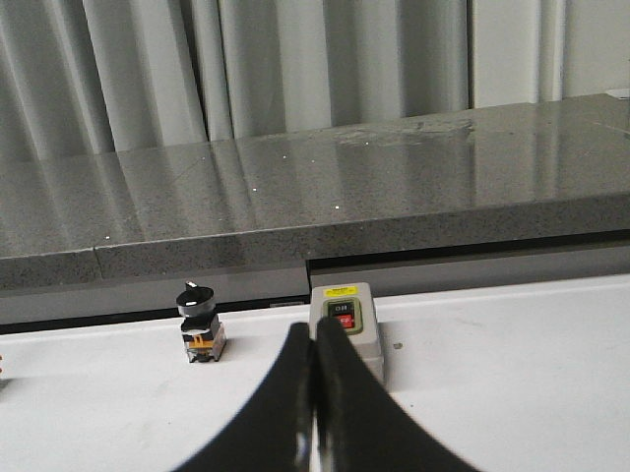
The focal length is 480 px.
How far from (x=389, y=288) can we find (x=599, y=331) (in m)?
0.201

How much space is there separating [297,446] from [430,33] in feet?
3.708

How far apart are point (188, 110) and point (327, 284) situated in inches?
28.23

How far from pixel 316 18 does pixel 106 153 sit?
0.563 m

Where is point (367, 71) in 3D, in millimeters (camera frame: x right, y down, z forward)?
(127, -349, 1105)

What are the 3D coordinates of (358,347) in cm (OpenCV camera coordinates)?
(3.7, 9.7, 38.2)

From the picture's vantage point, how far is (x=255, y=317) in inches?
21.16

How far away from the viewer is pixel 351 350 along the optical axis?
9.6cm

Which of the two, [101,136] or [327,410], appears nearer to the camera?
[327,410]

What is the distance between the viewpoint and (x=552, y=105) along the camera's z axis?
3.241 ft

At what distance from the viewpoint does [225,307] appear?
55.8 centimetres

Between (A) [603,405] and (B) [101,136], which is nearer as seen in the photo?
(A) [603,405]

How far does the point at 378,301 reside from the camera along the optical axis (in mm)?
534

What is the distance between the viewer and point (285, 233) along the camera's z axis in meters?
0.510

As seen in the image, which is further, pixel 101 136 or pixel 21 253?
pixel 101 136

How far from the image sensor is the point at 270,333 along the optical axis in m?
0.503

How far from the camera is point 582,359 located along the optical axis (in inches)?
16.04

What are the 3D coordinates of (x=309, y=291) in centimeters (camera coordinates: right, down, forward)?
(-0.3, 7.6, 55.0)

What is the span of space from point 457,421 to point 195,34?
0.967 metres

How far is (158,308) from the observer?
21.98 inches

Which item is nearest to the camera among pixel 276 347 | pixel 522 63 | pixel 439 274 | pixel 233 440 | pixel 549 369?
pixel 233 440

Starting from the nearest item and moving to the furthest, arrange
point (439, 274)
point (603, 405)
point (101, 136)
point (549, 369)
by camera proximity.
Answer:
1. point (603, 405)
2. point (549, 369)
3. point (439, 274)
4. point (101, 136)

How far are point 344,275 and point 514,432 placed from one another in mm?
235
